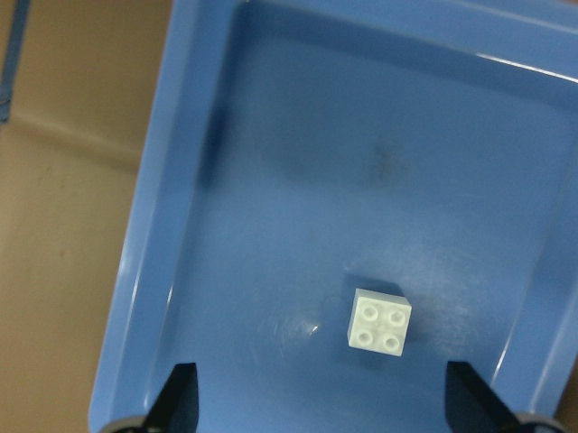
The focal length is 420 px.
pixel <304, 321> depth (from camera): 11 inches.
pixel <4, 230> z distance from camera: 11 inches.
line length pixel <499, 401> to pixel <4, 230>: 12 inches.
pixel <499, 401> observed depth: 5 inches.
